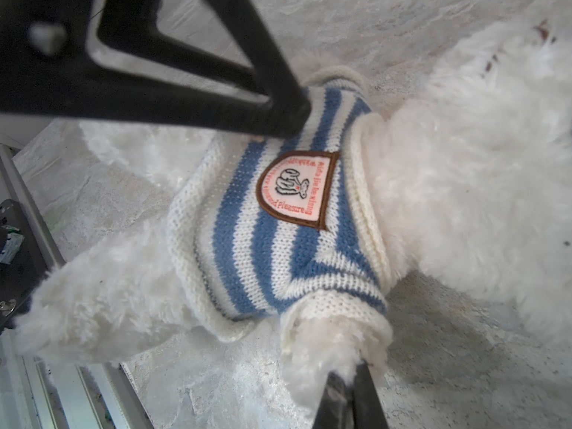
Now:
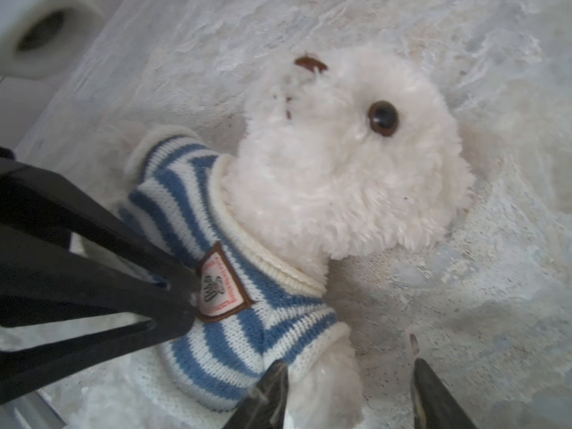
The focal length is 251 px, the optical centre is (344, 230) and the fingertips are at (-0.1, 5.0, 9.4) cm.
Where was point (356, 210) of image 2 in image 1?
[493, 216]
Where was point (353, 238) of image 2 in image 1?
[464, 250]
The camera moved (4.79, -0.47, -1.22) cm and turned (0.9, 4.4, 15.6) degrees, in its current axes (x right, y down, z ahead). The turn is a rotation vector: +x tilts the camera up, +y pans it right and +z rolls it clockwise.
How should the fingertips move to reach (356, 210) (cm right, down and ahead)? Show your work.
In image 1: (493, 216)
Lens distortion: small
Corrected for the turn = (493, 216) rotated by (-0.9, -4.4, -15.6) degrees = (460, 185)
Parallax in x = 460 − 356 = 104 px
Pixels from centre = 460 − 344 = 116 px
Depth = (focal length × move right − pixels from centre × move ahead) ÷ parallax = (251 × 4.79 − 116 × (-1.22)) ÷ 104 = (1202.29 − (-141.52)) ÷ 104 = 1343.81 ÷ 104 = 12.9 cm
Right of the camera = (x − centre x) × depth ÷ focal length = (356 − 344) × 12.9 ÷ 251 = 0.6 cm
Down from the camera = (y − centre y) × depth ÷ focal length = (210 − 230) × 12.9 ÷ 251 = -1.0 cm
From the fingertips = (right, down, depth) − fingertips = (0.6, -1.0, 12.9) − (-0.1, 5.0, 9.4) = (0.7, -6.0, 3.5) cm
Would closing now pinch that exact spot? no
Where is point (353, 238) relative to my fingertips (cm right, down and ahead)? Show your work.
In image 1: (464, 250)
Lens distortion: small
Corrected for the turn = (464, 250) rotated by (-0.9, -4.4, -15.6) degrees = (443, 224)
Parallax in x = 443 − 353 = 90 px
Pixels from centre = 443 − 344 = 99 px
Depth = (focal length × move right − pixels from centre × move ahead) ÷ parallax = (251 × 4.79 − 99 × (-1.22)) ÷ 90 = (1202.29 − (-120.78)) ÷ 90 = 1323.07 ÷ 90 = 14.7 cm
Right of the camera = (x − centre x) × depth ÷ focal length = (353 − 344) × 14.7 ÷ 251 = 0.5 cm
Down from the camera = (y − centre y) × depth ÷ focal length = (238 − 230) × 14.7 ÷ 251 = 0.5 cm
From the fingertips = (right, down, depth) − fingertips = (0.5, 0.5, 14.7) − (-0.1, 5.0, 9.4) = (0.6, -4.5, 5.3) cm
Would closing now pinch that exact spot? no
